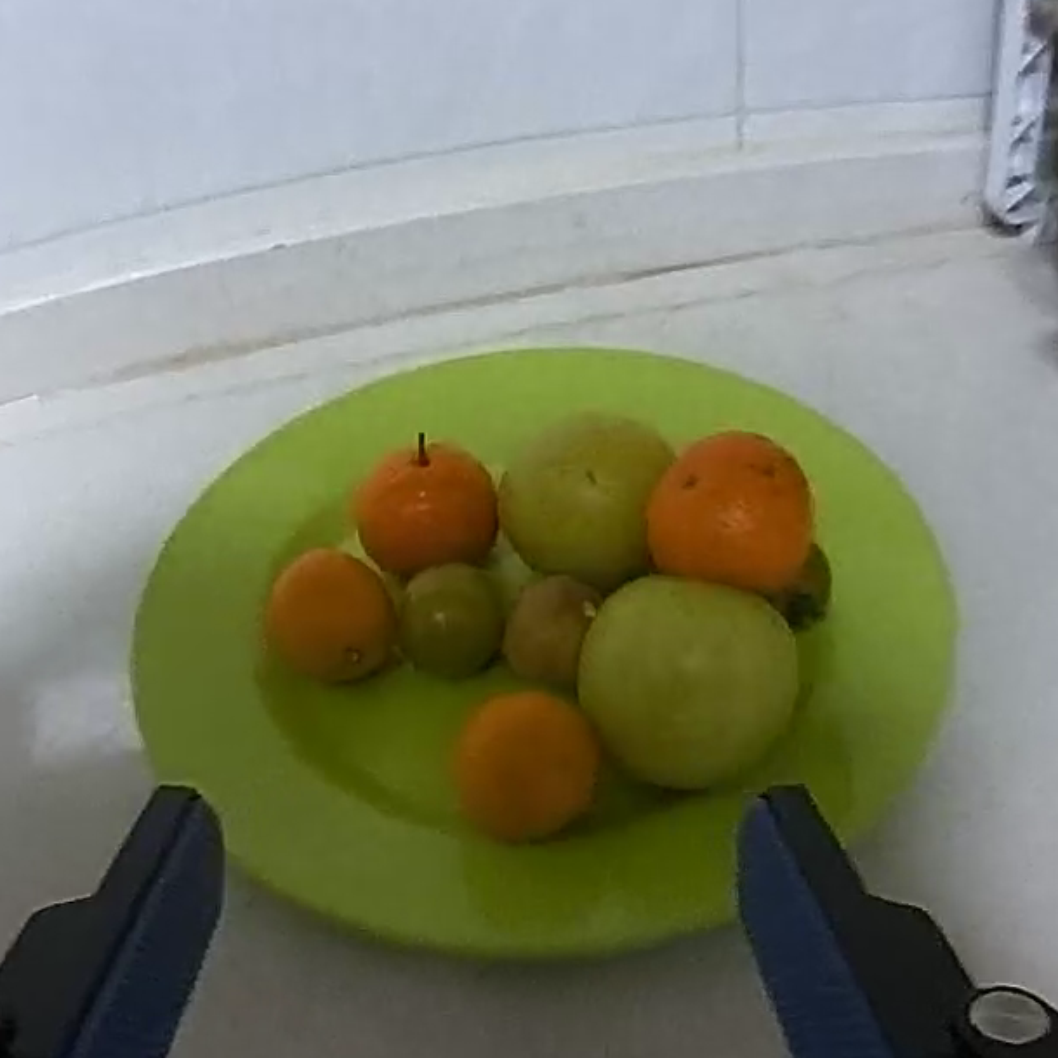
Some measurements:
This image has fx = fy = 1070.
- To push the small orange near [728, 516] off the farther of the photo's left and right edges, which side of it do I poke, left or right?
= right
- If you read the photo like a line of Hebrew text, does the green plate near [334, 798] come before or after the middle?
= after
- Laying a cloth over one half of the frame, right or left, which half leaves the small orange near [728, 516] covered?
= right
